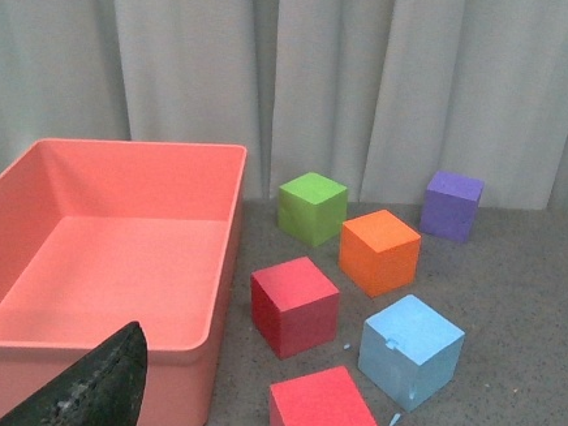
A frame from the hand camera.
### how far apart the surface at <528, 64> and the surface at <315, 401>
0.491 metres

### Estimate the camera's range to the surface at <566, 317>.
0.527 metres

### I want the one farther from the camera, the surface at <309, 418> or the surface at <536, 283>.
the surface at <536, 283>

